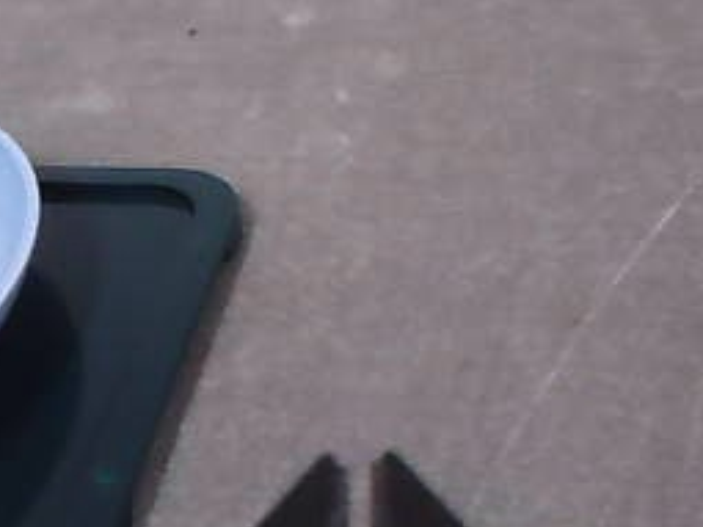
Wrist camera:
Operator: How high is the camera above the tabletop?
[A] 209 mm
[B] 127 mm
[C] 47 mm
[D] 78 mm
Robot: A
